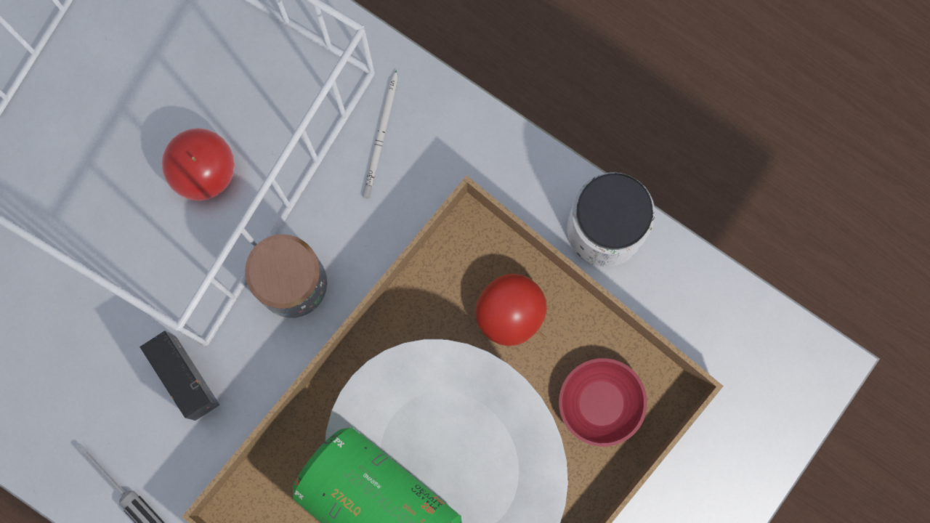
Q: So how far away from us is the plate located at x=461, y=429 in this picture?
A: Approximately 2.10 m.
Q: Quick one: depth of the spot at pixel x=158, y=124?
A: About 2.21 m from the camera.
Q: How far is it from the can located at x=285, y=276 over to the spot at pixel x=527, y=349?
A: Estimated: 0.25 m.
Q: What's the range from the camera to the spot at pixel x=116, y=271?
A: About 2.20 m.
